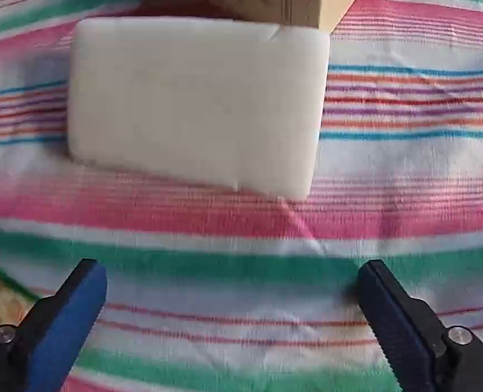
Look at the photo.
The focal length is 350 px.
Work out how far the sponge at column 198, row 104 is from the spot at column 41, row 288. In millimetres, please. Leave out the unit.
111
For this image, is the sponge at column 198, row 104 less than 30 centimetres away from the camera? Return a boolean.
true
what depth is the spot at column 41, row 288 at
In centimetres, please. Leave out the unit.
13.9
